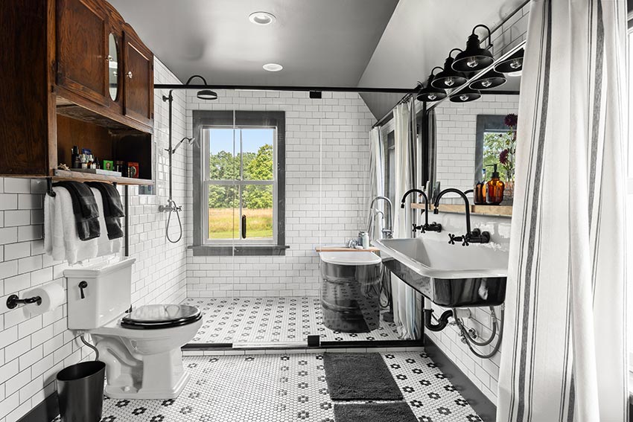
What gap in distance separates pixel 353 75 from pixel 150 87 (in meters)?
2.00

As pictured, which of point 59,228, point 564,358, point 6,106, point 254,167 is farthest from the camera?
point 254,167

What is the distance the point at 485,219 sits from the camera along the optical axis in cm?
221

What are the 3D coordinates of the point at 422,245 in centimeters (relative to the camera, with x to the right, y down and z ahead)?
(76, 25, 285)

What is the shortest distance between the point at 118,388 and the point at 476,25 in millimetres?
3116

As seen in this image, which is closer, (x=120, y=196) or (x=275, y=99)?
(x=120, y=196)

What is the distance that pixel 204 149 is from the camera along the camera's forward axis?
10.2 ft

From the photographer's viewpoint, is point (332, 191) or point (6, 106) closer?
point (6, 106)

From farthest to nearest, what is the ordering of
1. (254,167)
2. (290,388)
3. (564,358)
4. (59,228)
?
(254,167) > (290,388) > (59,228) > (564,358)

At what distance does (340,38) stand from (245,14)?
78 centimetres

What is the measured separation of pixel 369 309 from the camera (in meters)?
3.25

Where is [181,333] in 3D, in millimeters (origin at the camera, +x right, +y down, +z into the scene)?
(-846, 769, 2480)

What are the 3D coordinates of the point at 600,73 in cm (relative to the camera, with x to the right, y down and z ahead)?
(92, -45, 129)

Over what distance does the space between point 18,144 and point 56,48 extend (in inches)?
18.2

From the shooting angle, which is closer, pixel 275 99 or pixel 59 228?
pixel 59 228

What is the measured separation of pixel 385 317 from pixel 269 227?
1.23 metres

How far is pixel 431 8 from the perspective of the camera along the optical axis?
7.72ft

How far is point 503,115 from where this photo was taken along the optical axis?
208 cm

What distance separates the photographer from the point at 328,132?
327 cm

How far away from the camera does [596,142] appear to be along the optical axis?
1.30 meters

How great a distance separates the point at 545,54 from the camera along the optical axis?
4.71 ft

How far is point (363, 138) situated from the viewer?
328 cm

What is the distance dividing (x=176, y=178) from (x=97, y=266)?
0.90 meters
